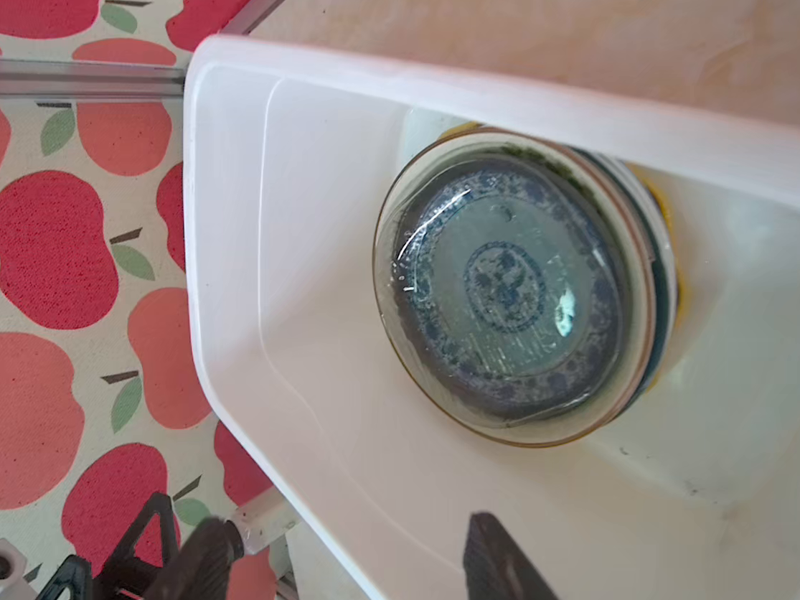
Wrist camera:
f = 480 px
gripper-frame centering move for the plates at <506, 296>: 0.098 meters to the right / 0.052 meters down
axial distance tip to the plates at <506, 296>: 0.192 meters
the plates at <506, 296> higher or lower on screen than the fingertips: higher
